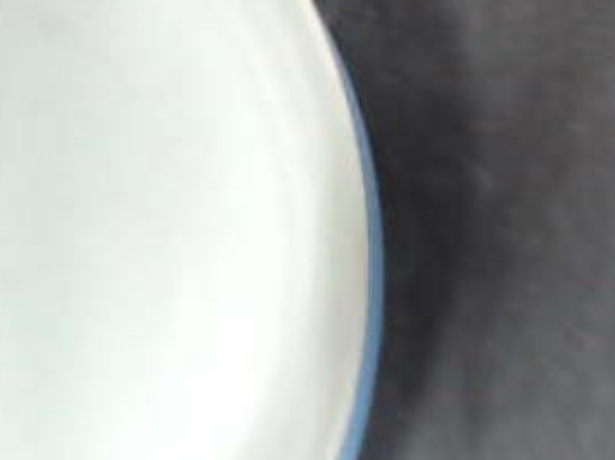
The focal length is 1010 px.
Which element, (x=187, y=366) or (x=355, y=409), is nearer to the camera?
(x=355, y=409)

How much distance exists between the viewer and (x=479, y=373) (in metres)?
0.19

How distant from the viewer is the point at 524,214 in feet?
0.62

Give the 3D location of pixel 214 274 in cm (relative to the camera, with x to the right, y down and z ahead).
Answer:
(-1.9, 0.9, 20.3)

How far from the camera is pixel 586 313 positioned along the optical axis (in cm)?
18.5

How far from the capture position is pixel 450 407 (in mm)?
190

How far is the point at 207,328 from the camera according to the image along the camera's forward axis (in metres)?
0.20

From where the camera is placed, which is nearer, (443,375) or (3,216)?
(443,375)

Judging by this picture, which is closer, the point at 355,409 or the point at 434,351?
the point at 355,409

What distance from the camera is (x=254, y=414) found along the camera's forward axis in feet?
0.64

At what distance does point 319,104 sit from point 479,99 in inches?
1.31

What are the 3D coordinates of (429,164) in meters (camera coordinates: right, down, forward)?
(0.023, -0.012, 0.197)

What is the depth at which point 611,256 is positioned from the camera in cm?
18.5

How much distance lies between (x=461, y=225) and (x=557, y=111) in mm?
27

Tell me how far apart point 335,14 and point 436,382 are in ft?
0.25

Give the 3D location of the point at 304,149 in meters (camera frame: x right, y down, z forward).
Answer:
(-0.001, -0.015, 0.194)

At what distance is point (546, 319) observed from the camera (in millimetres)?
187

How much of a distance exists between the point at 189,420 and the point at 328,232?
49 millimetres

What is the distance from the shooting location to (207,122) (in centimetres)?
20.6

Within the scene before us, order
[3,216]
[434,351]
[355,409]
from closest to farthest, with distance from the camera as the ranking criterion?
[355,409]
[434,351]
[3,216]

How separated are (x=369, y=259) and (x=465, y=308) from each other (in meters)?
0.03

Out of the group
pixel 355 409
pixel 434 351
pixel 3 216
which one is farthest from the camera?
pixel 3 216

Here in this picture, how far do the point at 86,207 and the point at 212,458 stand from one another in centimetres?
6.0
